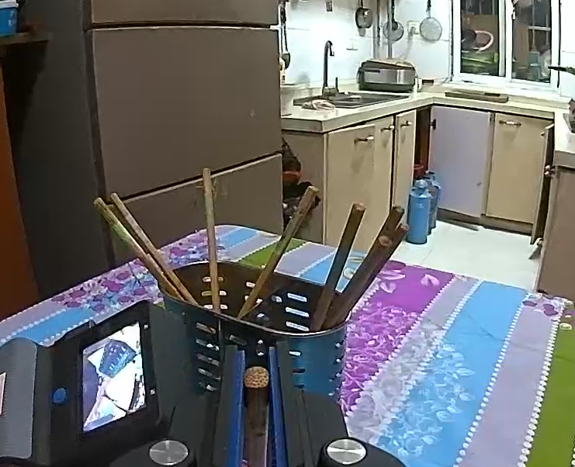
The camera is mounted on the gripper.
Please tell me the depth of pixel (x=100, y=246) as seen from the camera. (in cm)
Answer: About 95.4 centimeters
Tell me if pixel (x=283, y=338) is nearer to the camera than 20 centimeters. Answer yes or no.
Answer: No
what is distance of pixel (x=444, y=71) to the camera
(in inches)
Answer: About 121.9 inches
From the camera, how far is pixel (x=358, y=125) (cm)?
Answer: About 188.7 centimeters
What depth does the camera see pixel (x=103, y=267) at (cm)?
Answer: About 97.5 centimeters
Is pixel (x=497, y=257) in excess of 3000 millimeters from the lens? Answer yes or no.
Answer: No
